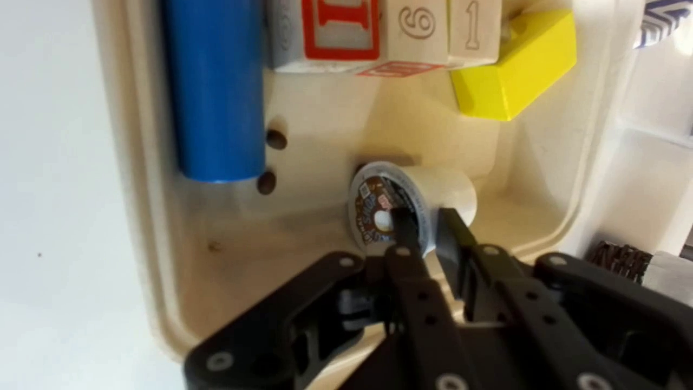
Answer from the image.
Question: I'd like the distance from the camera to the k-cup at 446,186. A rough figure will do. Answer in a sentence.
Answer: The estimated depth of the k-cup at 446,186 from the camera is 166 millimetres.

Question: What's the depth of the open beige container at 154,216 in this frame? A rough figure will do. Answer in a sentence.
Answer: From the viewpoint of this photo, the open beige container at 154,216 is 115 millimetres away.

Question: Could you estimate how far the yellow block at 514,67 is from the camera? A rough figure will do. Answer in a sentence.
Answer: The estimated depth of the yellow block at 514,67 from the camera is 185 millimetres.

